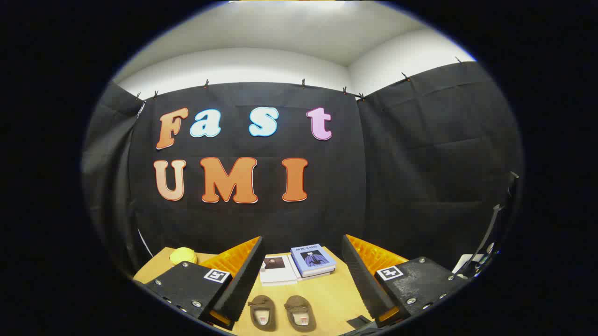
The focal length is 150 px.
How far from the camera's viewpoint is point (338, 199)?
1.001 metres

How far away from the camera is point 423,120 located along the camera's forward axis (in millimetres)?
643

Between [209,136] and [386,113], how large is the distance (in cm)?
121.1

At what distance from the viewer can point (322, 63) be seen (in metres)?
1.465

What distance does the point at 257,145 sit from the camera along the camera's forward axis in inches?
34.74

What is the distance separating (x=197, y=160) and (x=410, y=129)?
1325 millimetres

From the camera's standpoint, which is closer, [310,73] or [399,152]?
[399,152]

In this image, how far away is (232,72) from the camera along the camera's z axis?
105.2 cm

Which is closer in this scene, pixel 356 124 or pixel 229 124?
pixel 229 124

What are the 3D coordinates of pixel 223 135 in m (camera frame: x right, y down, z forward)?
(-0.491, -0.273, 0.826)

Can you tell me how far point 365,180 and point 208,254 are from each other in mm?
1226

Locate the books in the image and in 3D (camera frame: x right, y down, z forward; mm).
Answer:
(299, 267), at (-16, 454, 536)

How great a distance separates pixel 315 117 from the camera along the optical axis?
3.325 ft

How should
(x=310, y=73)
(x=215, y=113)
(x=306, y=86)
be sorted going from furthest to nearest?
(x=310, y=73) → (x=306, y=86) → (x=215, y=113)

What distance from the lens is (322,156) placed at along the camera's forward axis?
996mm

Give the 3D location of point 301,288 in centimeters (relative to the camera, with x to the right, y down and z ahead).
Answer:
(-0.8, 54.0, 45.8)

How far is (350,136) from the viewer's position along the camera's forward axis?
108.1 centimetres

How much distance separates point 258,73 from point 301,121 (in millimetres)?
904
